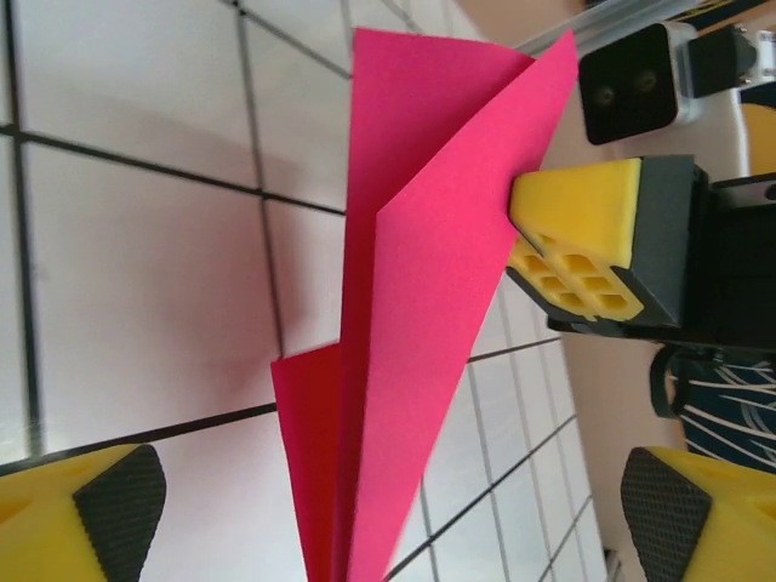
jaw alignment to the paper at <454, 118> ... 1.8 centimetres right, then 5.6 centimetres up.
the paper at <454, 118> distance along gripper axis ... 8.1 centimetres.
